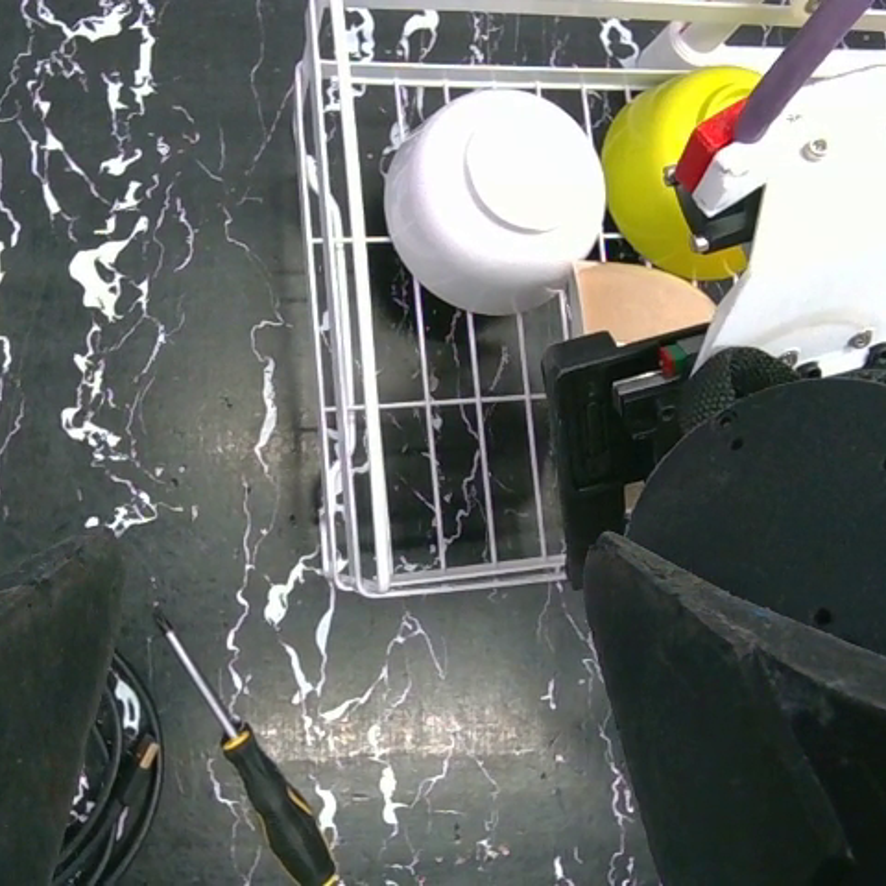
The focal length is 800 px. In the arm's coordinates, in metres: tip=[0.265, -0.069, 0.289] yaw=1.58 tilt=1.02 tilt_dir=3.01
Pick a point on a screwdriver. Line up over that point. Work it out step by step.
Screwdriver: pixel (290, 826)
Spot straight below the gripper: (238, 547)
Error right in the image ≈ 0.027 m
Error up in the image ≈ -0.133 m
Image right, in the arm's axes = (cos(yaw), sin(yaw)) = (cos(1.58), sin(1.58)) = (-0.009, 1.000)
Image up, in the arm's axes = (-sin(yaw), cos(yaw)) = (-1.000, -0.009)
Move = error right × image right + error up × image up = 0.027 × (-0.009, 1.000) + (-0.133) × (-1.000, -0.009) = (0.133, 0.028) m
New position = tip + move = (0.265, -0.069) + (0.133, 0.028) = (0.398, -0.041) m
Length of the move = √(0.133² + 0.028²) = 0.136 m
Already lined up (within 0.02 m)? 0.136 ≥ 0.02, so no
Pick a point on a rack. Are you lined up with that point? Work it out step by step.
Rack: pixel (436, 484)
Spot straight below the gripper: (238, 547)
Error right in the image ≈ 0.107 m
Error up in the image ≈ 0.035 m
Image right, in the arm's axes = (cos(yaw), sin(yaw)) = (cos(1.58), sin(1.58)) = (-0.009, 1.000)
Image up, in the arm's axes = (-sin(yaw), cos(yaw)) = (-1.000, -0.009)
Move = error right × image right + error up × image up = 0.107 × (-0.009, 1.000) + 0.035 × (-1.000, -0.009) = (-0.036, 0.107) m
New position = tip + move = (0.265, -0.069) + (-0.036, 0.107) = (0.229, 0.038) m
Length of the move = √((-0.036)² + 0.107²) = 0.113 m
Lined up (within 0.02 m)? 0.113 ≥ 0.02, so no
